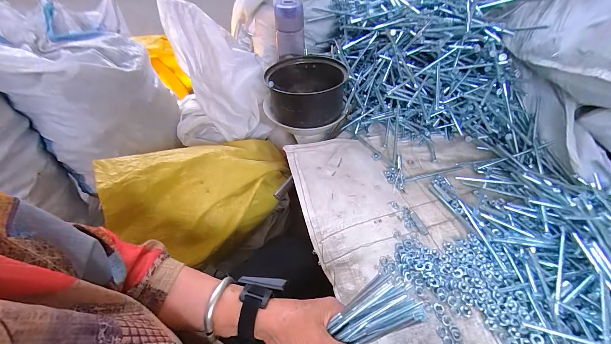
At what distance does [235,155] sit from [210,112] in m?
0.120

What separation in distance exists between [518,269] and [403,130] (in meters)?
0.329

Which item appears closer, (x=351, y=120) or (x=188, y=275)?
(x=188, y=275)

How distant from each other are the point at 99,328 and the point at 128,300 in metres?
0.062

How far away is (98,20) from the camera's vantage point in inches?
33.67

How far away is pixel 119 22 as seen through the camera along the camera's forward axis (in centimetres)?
86.6

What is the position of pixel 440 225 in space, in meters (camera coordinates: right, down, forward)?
(0.227, 0.090, 0.442)

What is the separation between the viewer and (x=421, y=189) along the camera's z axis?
495 mm

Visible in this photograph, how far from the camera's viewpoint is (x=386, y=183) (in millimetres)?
498

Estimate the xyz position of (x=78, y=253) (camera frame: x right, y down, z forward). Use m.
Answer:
(-0.199, 0.072, 0.229)

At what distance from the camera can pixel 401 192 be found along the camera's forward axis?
491mm

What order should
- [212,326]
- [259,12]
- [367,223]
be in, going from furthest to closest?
[259,12]
[367,223]
[212,326]

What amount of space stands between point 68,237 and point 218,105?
0.404 meters

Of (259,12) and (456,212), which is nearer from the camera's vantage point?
(456,212)

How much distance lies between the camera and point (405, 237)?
42.8cm

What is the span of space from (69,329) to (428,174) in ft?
1.766

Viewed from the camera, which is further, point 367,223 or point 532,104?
point 532,104

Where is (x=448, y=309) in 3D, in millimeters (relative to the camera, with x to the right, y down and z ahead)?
(194, 187, 356)

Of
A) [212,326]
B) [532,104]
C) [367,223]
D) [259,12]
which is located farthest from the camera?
[259,12]

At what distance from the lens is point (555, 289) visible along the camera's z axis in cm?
35.6

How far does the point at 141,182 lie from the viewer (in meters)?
0.421

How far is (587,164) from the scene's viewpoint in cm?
45.5

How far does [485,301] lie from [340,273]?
0.644 feet
